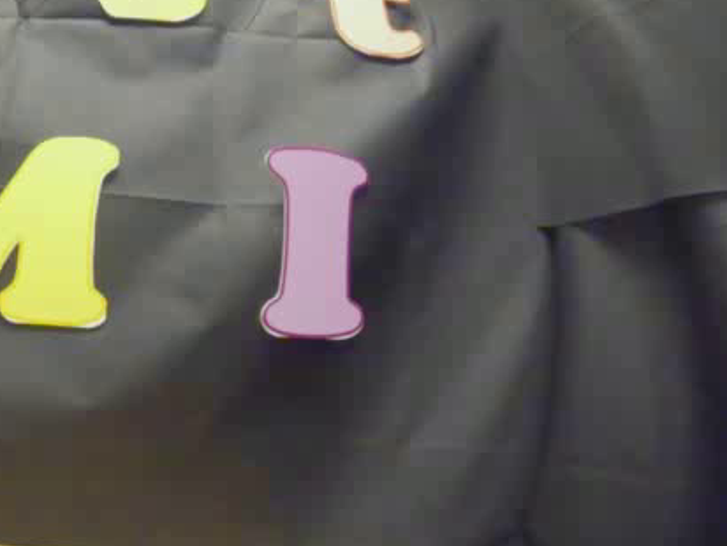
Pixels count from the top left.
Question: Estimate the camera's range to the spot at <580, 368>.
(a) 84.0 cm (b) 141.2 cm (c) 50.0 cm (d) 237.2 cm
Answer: (a)

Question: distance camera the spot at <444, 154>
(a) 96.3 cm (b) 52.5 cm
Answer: (a)

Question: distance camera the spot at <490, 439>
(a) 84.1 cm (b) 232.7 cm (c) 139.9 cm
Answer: (a)

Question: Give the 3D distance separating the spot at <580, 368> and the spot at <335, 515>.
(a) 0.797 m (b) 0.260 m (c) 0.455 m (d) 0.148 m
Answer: (c)

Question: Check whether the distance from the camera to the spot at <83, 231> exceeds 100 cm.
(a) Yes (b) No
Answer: (b)

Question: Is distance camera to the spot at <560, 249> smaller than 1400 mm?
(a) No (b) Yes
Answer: (b)

